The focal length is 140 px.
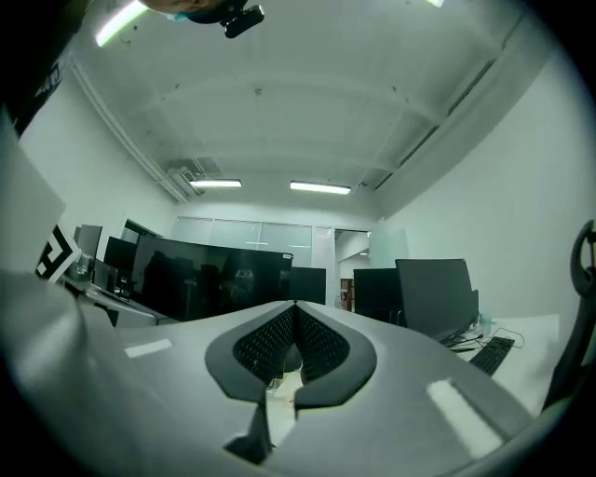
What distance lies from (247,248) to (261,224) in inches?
22.83

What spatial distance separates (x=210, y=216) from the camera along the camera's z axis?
2947mm

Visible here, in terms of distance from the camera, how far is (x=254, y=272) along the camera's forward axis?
0.365m

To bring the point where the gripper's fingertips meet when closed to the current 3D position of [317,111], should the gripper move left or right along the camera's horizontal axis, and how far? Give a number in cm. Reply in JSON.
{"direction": "right", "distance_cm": 27.7}

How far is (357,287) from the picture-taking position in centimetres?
71.1

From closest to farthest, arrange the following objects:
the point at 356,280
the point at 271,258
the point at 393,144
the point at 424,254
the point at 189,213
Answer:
the point at 271,258 < the point at 356,280 < the point at 424,254 < the point at 393,144 < the point at 189,213

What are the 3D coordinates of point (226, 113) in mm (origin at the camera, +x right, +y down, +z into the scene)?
(-1186, -1986, 1708)

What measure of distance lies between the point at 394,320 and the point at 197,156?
3.689 m

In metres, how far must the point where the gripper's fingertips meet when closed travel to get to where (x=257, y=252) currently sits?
0.297

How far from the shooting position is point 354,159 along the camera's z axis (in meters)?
2.408

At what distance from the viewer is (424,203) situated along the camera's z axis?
5.862 ft

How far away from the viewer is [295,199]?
3.198 meters

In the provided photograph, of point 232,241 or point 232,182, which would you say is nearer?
point 232,182

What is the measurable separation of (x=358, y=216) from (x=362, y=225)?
249 millimetres

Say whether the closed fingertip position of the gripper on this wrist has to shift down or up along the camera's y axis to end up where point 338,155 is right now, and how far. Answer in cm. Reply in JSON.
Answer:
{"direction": "up", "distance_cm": 156.3}

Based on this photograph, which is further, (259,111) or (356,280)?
(259,111)

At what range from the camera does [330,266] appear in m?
2.762

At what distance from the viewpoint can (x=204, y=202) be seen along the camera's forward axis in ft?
10.023

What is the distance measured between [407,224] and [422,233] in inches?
15.40

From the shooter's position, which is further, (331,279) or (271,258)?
(331,279)

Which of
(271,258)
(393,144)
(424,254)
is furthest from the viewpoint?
(393,144)

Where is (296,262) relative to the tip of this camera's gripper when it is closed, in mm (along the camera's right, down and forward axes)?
(-50, 494, 2647)

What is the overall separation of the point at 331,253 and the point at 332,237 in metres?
0.373

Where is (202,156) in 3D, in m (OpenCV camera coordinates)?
(-1.983, -1.593, 2.320)

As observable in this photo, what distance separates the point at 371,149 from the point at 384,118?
669 millimetres

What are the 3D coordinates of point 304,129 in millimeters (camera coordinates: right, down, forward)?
(94, -1791, 2071)

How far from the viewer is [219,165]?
2.863 m
